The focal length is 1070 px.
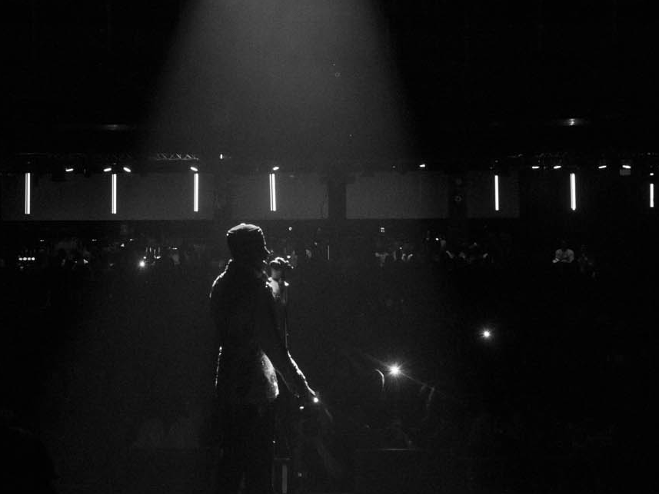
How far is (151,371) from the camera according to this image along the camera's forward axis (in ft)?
30.1

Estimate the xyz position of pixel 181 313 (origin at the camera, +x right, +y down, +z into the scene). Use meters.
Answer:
(-1.86, 0.82, 13.50)

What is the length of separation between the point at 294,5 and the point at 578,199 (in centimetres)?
1025

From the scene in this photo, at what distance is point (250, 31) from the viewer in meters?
19.7

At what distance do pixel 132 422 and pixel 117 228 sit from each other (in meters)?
18.8

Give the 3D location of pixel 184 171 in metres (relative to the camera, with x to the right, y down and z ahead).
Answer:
(-3.47, -1.82, 25.42)

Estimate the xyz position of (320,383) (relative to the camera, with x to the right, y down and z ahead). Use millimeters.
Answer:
(-77, 1136, 9060)

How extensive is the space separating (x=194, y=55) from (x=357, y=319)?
26.1ft

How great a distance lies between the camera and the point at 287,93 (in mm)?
18722

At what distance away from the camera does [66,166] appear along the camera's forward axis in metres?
21.7

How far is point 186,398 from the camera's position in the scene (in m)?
8.85

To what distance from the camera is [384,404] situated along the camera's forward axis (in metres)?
8.00

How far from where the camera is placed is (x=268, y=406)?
5.15 meters

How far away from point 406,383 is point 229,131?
1032 centimetres

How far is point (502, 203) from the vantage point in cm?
2695

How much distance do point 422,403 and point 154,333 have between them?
5.15 meters

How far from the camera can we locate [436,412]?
806 centimetres
